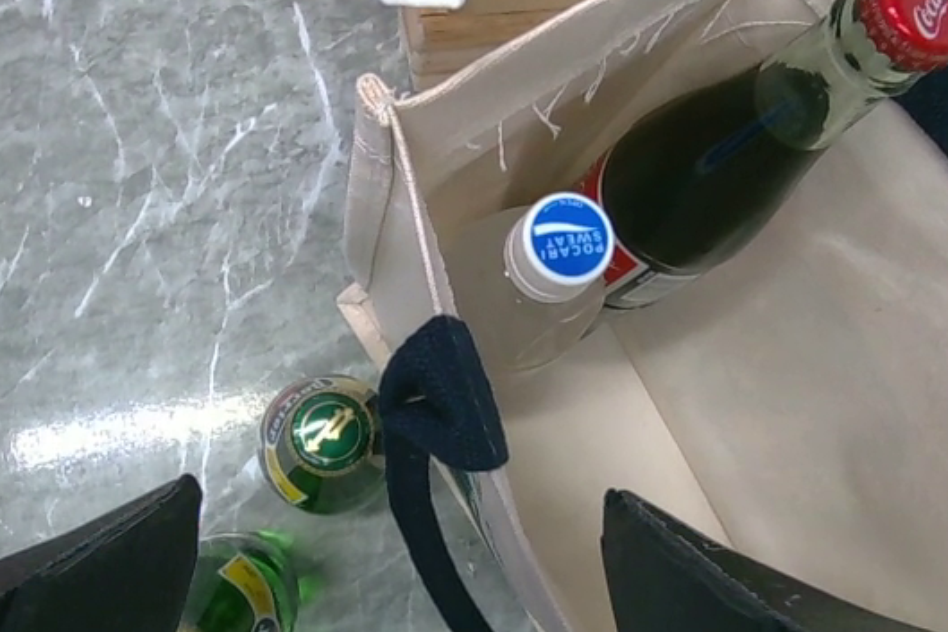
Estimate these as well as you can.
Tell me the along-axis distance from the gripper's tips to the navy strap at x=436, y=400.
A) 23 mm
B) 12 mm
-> A) 23 mm
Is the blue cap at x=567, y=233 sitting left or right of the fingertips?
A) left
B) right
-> B) right
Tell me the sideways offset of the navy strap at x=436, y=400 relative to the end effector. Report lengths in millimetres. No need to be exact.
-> 8 mm right
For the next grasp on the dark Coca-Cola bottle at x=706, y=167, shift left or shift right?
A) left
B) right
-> B) right
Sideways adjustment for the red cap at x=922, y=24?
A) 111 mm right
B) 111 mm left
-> A) 111 mm right
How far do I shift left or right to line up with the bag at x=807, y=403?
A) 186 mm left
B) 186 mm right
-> B) 186 mm right
